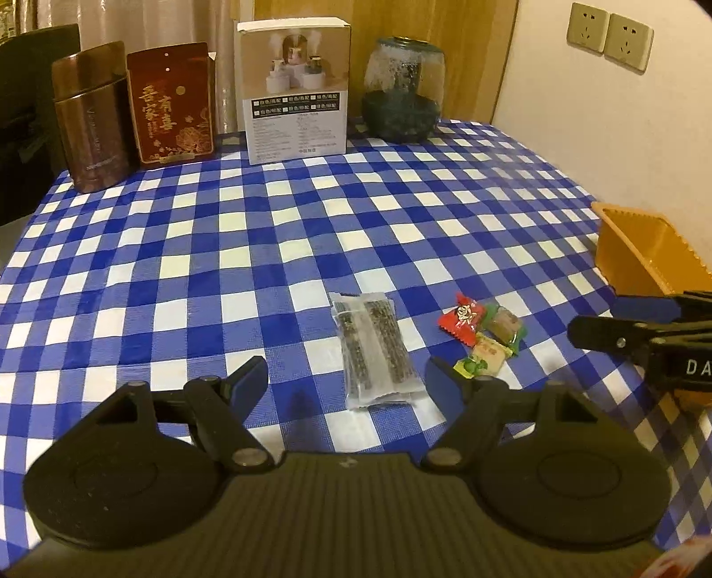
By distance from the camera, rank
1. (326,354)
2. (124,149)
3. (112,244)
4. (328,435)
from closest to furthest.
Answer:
(328,435), (326,354), (112,244), (124,149)

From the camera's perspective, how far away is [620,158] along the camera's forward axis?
0.38 meters

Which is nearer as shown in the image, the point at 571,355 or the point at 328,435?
the point at 328,435

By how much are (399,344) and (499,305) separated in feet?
0.34

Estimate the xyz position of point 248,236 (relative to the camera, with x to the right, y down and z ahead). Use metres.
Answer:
(-0.092, -0.042, 0.299)

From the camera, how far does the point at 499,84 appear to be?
0.57 meters

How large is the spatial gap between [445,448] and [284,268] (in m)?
0.23

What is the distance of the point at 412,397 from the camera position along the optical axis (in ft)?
0.66

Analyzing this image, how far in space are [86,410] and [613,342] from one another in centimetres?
32.4

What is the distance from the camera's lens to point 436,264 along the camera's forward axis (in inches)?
11.43

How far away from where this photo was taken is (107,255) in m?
0.26

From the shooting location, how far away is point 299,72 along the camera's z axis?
335mm

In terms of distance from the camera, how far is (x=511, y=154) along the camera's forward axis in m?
0.52

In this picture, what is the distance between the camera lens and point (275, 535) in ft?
0.13

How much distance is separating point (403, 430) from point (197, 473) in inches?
6.16

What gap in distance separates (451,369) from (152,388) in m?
0.18

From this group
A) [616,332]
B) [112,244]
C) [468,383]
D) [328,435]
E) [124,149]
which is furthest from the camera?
[124,149]

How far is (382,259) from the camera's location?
28.9cm

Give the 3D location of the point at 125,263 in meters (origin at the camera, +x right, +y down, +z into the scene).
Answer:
(-0.205, -0.017, 0.259)

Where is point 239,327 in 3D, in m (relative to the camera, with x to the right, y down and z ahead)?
(-0.077, 0.033, 0.228)

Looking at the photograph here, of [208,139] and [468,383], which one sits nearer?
[468,383]

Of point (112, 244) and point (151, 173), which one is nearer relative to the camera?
point (112, 244)

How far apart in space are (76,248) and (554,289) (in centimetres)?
49.1
